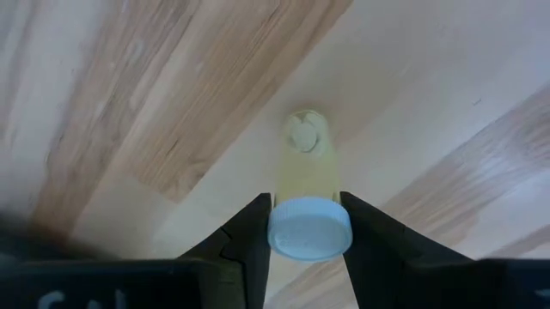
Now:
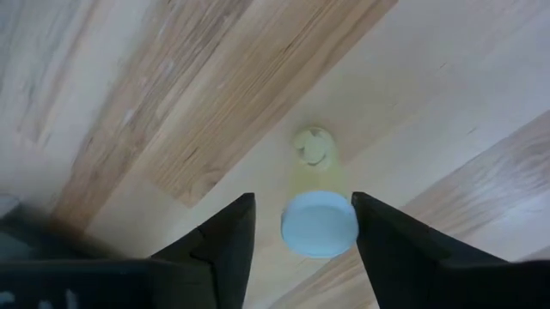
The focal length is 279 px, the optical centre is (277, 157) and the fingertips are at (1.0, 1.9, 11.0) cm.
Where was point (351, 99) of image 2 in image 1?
[343, 75]
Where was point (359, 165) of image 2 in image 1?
[355, 148]
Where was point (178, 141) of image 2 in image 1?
[157, 132]
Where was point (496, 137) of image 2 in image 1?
[505, 106]
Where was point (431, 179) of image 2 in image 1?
[435, 157]
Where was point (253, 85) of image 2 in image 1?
[235, 63]
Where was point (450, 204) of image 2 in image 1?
[457, 182]
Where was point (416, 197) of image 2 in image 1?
[418, 178]
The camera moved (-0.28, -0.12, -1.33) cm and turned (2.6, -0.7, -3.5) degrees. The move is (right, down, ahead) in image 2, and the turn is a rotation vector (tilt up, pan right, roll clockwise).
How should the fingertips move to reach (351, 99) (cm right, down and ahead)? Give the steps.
In image 1: (343, 75)
Lens distortion: small
With the camera's turn undone = (343, 75) rotated by (-2.6, 0.7, 3.5) degrees = (350, 93)
Shift in y = 93 - 99 = -6 px, too small to triangulate
Depth ≈ 14.0 cm
Right of the camera = (x - centre x) × depth / focal length = (351 - 277) × 14.0 / 279 = 3.7 cm
Down from the camera = (y - centre y) × depth / focal length = (99 - 157) × 14.0 / 279 = -2.9 cm
Offset = (right, down, depth) - fingertips = (3.7, -2.9, 14.0) - (1.0, 1.9, 11.0) = (2.7, -4.8, 3.0) cm
Between the fingers? no
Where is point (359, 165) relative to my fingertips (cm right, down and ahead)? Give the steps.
In image 1: (355, 148)
Lens distortion: small
With the camera's turn undone = (355, 148) rotated by (-2.6, 0.7, 3.5) degrees = (359, 166)
Shift in y = 166 - 165 = 1 px, too small to triangulate
Depth ≈ 16.1 cm
Right of the camera = (x - centre x) × depth / focal length = (359 - 277) × 16.1 / 279 = 4.7 cm
Down from the camera = (y - centre y) × depth / focal length = (165 - 157) × 16.1 / 279 = 0.5 cm
Offset = (right, down, depth) - fingertips = (4.7, 0.5, 16.1) - (1.0, 1.9, 11.0) = (3.7, -1.4, 5.1) cm
Between the fingers? no
